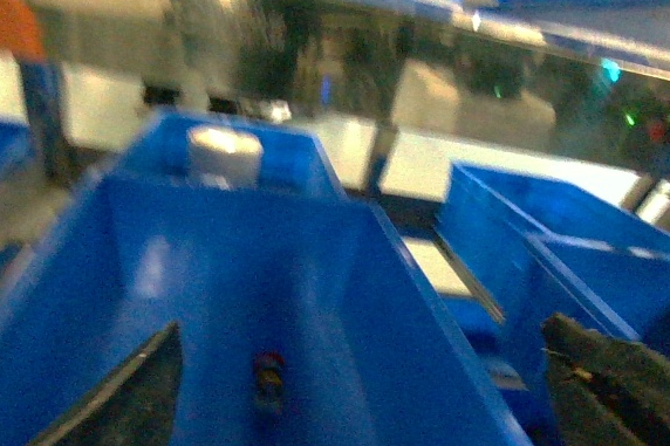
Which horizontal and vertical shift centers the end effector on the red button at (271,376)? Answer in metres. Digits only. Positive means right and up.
(-0.055, -0.304)
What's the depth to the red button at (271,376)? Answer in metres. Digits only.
0.495
